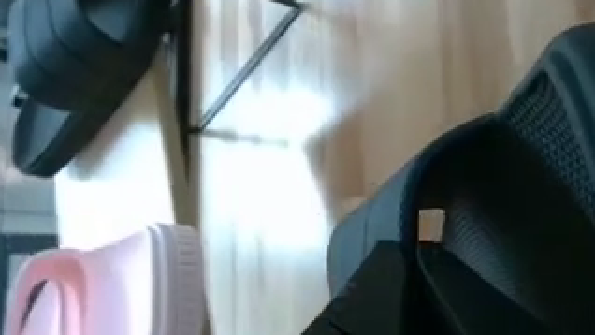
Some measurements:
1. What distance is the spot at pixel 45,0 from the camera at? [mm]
Roughly 392 mm
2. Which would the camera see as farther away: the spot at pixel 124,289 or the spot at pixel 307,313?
The spot at pixel 307,313
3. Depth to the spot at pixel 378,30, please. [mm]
Roughly 448 mm
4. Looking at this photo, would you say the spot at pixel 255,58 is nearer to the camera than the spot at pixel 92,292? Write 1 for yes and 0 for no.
0
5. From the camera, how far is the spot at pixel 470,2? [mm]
Roughly 380 mm
